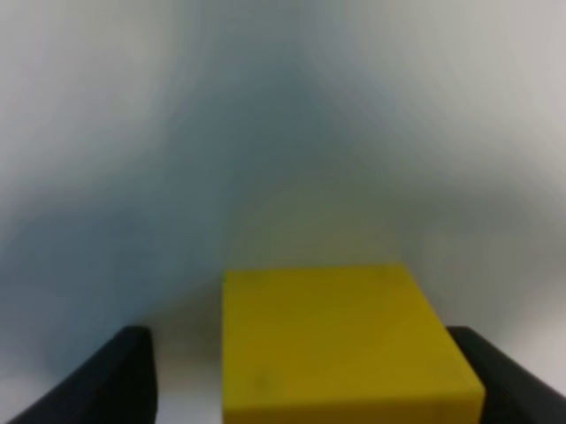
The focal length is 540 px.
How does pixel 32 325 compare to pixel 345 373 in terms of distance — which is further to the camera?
pixel 32 325

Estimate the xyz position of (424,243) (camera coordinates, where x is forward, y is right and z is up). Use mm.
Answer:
(115, 30, -7)

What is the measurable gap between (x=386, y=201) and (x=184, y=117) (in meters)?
0.04

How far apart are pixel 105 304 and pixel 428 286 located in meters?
0.07

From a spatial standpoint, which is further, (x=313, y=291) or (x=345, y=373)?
(x=313, y=291)

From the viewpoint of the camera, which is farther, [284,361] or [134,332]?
[134,332]

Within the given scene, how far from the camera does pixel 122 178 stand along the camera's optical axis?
10.3cm

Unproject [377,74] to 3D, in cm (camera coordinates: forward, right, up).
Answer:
(10.0, 1.8, 2.5)

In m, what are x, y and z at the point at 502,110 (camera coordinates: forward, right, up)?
(0.105, 0.043, 0.019)

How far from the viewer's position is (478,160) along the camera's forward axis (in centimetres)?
10.9

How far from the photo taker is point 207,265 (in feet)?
0.37

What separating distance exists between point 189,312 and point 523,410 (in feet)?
0.22

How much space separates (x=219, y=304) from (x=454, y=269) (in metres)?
0.05

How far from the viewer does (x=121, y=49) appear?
0.307 feet

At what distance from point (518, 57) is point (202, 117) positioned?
0.06 m

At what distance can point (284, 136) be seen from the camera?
103 mm

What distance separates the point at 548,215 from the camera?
11.6cm

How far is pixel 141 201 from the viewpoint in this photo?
4.13 inches

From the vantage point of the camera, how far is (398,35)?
97mm

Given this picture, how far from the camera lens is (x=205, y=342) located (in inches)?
4.72

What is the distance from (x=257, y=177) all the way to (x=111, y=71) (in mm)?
33
